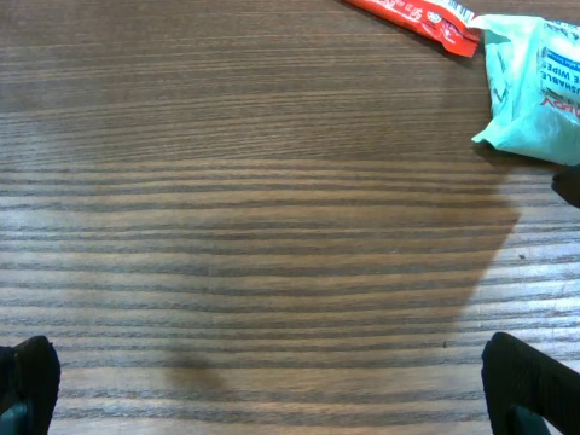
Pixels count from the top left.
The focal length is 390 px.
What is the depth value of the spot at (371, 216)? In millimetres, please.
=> 185 millimetres
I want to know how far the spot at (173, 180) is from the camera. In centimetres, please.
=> 17.8 centimetres
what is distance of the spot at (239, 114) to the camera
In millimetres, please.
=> 190 millimetres
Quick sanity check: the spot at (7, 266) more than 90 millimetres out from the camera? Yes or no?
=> Yes
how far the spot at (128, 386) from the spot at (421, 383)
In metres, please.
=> 0.121 metres
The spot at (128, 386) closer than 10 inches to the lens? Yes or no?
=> Yes
